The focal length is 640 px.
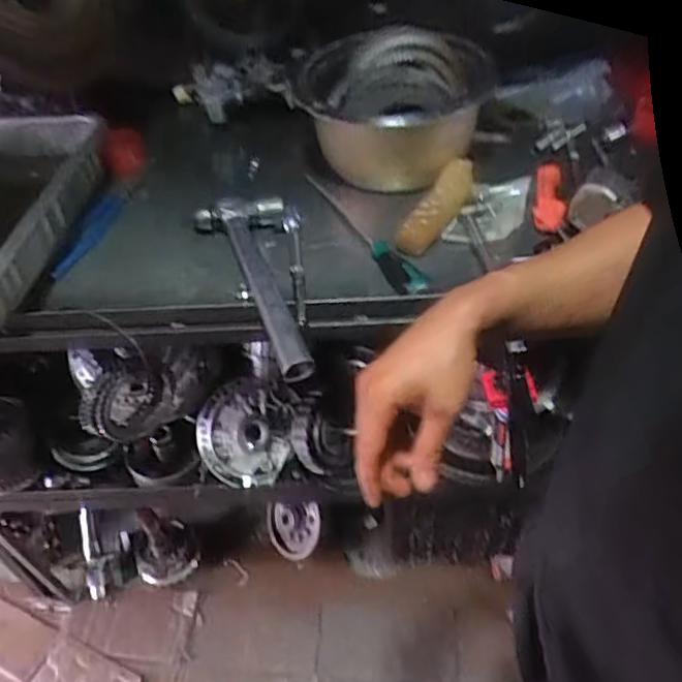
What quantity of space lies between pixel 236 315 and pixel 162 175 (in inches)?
16.58

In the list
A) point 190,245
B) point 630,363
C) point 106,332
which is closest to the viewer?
point 630,363

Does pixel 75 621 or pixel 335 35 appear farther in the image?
pixel 75 621

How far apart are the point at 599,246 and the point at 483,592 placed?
1087mm

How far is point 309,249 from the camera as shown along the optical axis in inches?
35.88

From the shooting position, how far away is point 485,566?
1457 millimetres

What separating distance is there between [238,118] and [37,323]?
0.551 m

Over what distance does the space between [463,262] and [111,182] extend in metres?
0.584

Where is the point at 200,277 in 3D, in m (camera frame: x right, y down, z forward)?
(-0.208, -0.094, 0.958)

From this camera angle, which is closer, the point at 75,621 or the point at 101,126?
the point at 101,126

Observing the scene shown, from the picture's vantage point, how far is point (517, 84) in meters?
1.061

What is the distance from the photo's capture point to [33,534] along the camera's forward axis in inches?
56.93

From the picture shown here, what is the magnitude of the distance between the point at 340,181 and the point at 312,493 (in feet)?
1.729

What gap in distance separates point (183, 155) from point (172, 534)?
82.4cm

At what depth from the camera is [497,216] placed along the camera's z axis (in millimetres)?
953

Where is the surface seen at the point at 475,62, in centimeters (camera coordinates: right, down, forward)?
(21.2, -43.9, 101.5)

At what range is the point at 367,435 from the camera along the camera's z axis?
0.482 metres

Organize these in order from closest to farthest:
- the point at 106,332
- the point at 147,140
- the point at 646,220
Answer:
the point at 646,220 < the point at 106,332 < the point at 147,140

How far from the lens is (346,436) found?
1.106 m

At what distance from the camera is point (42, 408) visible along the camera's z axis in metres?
1.101

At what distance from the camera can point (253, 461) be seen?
1.104 metres

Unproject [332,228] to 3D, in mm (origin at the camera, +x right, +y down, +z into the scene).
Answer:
(-13, -163, 937)
